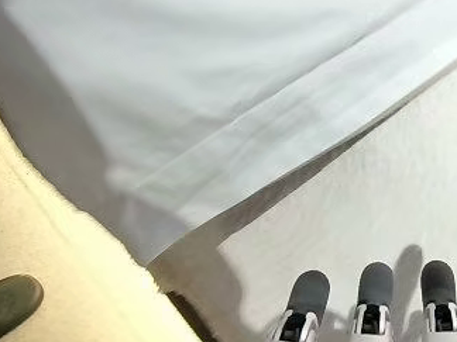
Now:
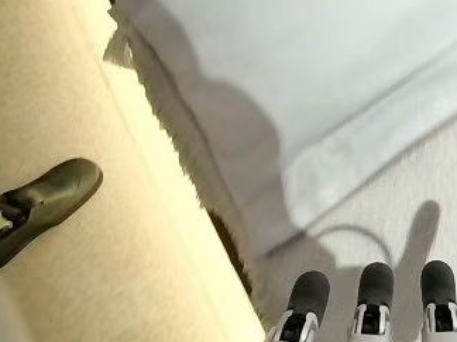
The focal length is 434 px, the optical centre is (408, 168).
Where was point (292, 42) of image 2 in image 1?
[237, 89]
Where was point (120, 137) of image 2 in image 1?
[51, 242]
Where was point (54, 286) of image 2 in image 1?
out of view
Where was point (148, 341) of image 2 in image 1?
out of view
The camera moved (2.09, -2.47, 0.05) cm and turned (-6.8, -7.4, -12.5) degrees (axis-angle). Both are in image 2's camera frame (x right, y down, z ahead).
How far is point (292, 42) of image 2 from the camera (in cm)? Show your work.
In image 1: (237, 89)
Lens distortion: small
Without the rotation = (237, 89) rotated by (6.8, 7.4, 12.5) degrees = (320, 9)
Parallax in y = 9 − 42 = -33 px
Pixels from centre = 9 − 168 = -159 px
Depth = (focal length × move down − pixels from centre × move ahead) / parallax = (434 × (-2.47) − (-159) × 0.05) / (-33) = (-1071.98 − (-7.95)) / (-33) = -1064.03 / (-33) = 32.2 cm
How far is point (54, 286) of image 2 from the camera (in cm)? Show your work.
In image 1: out of view, so can't triangulate
Depth by eye ≈ 57.4 cm
